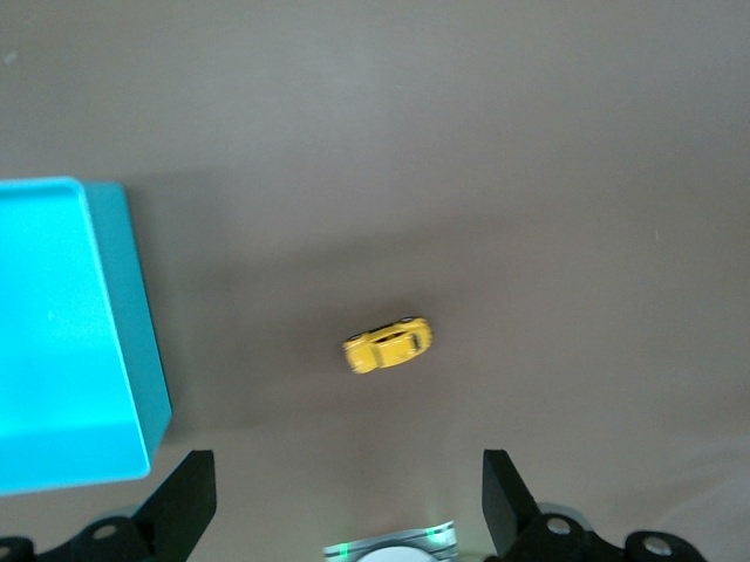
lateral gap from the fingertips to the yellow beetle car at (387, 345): right 2cm
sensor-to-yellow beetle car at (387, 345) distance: 53cm
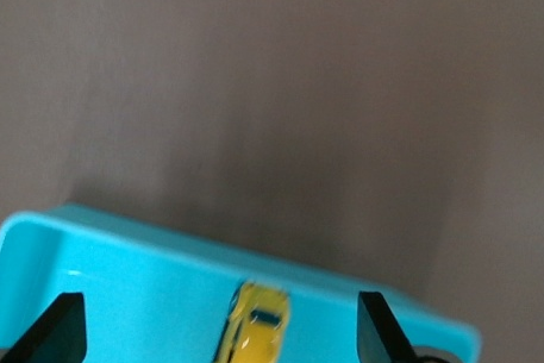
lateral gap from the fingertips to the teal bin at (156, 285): left 7cm
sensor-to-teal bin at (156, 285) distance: 36cm
